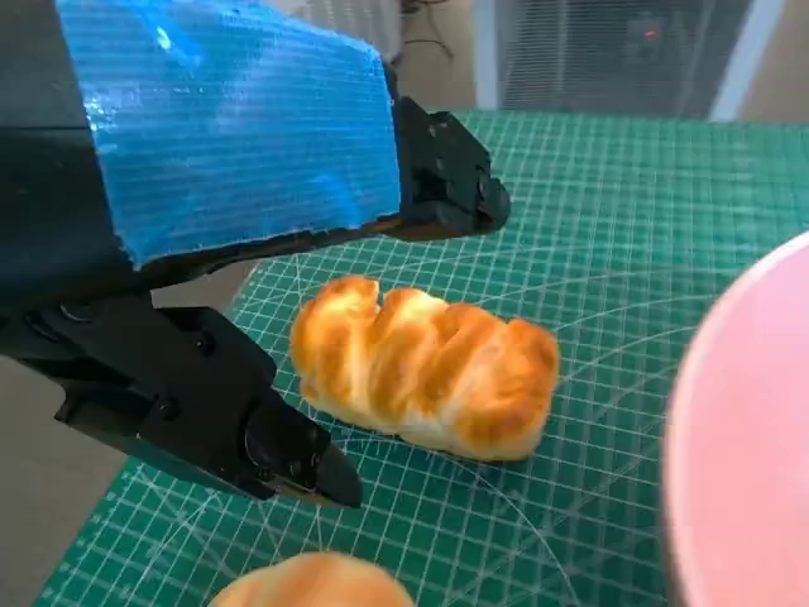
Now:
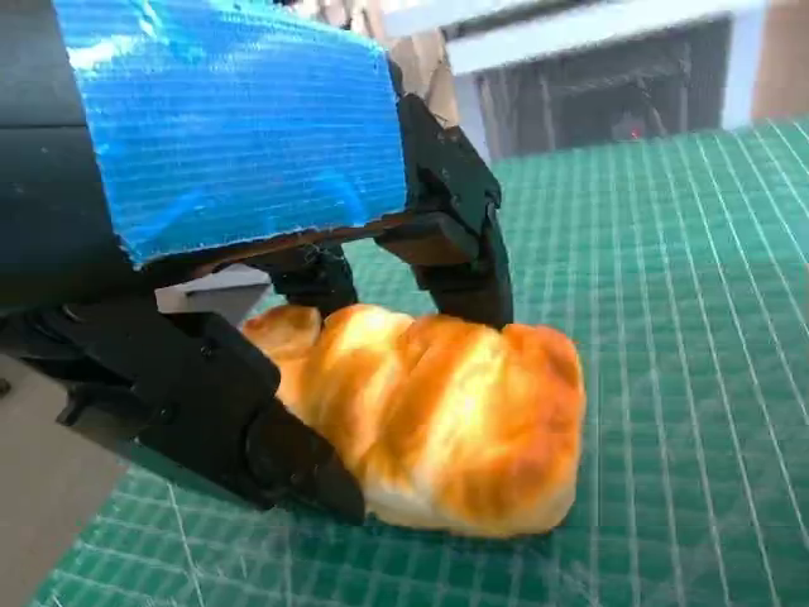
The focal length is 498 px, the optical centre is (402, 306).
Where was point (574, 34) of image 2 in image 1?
out of view
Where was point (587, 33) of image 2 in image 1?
out of view
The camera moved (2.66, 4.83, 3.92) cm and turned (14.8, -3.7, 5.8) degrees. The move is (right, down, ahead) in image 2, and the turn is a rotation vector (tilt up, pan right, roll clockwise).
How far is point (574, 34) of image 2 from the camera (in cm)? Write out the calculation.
In image 1: out of view, so can't triangulate
Depth ≈ 84.4 cm
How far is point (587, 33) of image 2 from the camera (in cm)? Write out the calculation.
In image 1: out of view, so can't triangulate
Depth ≈ 83.7 cm
